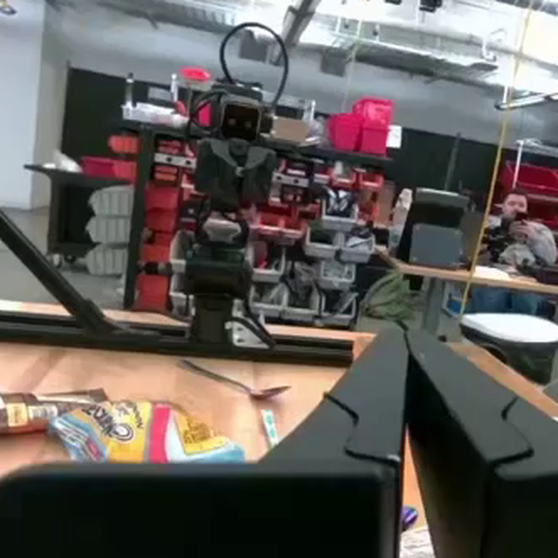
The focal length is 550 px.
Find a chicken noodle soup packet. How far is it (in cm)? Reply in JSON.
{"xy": [127, 432], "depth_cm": 43.0}
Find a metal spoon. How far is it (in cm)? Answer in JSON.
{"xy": [257, 395], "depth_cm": 64.6}
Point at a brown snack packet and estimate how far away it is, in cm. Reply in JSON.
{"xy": [10, 413], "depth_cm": 47.1}
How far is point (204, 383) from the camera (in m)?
0.657
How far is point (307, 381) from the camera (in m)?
0.711
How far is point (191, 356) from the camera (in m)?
0.737
